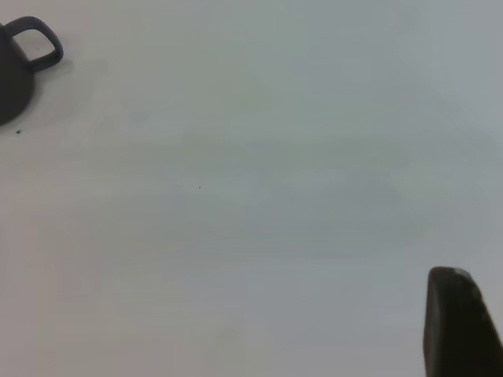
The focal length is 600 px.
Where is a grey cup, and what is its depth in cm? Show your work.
Position in the image: (13, 79)
Edge pixels: (28, 17), (28, 104)
Size in the image = 104 − 17 = 87 px
Physical size ≈ 8.2 cm
Distance from the camera = focal length × physical size ÷ size in the image = 600 × 8.2 ÷ 87 = 56.6 cm
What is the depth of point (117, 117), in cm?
56.6
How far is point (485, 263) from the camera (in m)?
0.485
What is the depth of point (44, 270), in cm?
48.9
